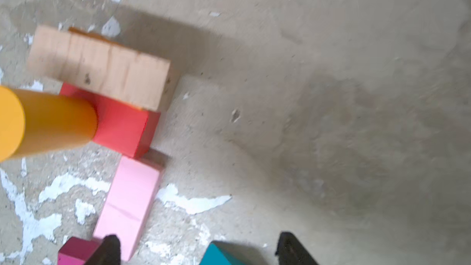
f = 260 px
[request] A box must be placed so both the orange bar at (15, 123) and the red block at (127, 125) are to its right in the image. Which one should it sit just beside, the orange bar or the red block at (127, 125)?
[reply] the orange bar
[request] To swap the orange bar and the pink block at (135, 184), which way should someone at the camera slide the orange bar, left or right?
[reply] right
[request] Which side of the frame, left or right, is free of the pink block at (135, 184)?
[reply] right
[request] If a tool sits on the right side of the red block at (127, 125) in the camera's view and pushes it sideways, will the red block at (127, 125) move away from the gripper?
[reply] yes
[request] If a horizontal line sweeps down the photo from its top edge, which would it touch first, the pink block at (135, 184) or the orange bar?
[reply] the orange bar
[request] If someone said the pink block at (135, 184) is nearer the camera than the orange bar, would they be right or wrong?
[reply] wrong
